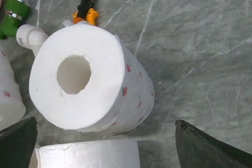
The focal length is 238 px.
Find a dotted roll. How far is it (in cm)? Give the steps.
Pixel: (95, 81)
Edge pixels: (47, 119), (129, 51)
Apparent size = √((129 - 47)² + (119 - 51)²) = 107 px
Physical size ≈ 10.5 cm
Depth = focal length · physical size / apparent size = 238 · 10.5 / 107 = 23.4 cm
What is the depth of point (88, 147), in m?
0.226
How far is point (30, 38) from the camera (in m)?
0.362
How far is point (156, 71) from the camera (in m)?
0.322
